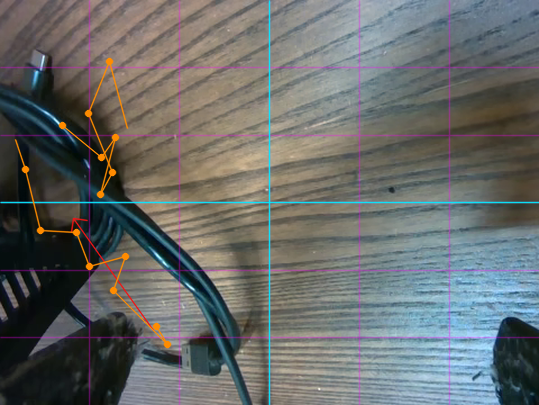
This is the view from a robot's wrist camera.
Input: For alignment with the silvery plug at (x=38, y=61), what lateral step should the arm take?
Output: Left: 12.9 centimeters
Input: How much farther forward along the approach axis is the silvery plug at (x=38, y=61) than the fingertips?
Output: Around 10.3 centimeters
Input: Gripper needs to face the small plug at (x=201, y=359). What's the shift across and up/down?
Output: Left: 6.0 centimeters, then down: 7.7 centimeters
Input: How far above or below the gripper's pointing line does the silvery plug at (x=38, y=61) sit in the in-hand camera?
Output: Up: 6.1 centimeters
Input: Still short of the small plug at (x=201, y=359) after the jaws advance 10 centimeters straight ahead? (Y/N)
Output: N
